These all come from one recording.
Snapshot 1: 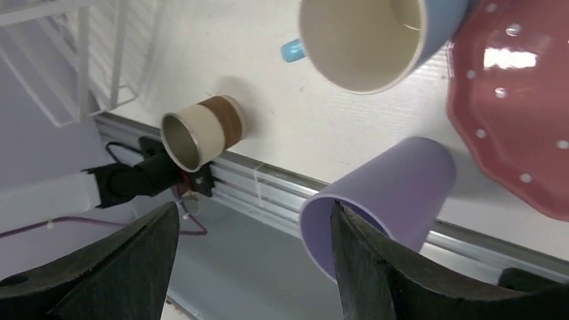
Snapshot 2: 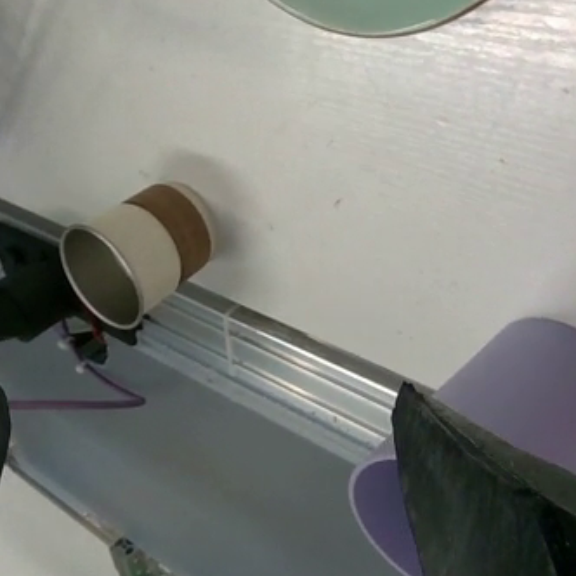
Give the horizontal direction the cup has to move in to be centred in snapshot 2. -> Right
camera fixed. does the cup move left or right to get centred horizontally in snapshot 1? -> Left
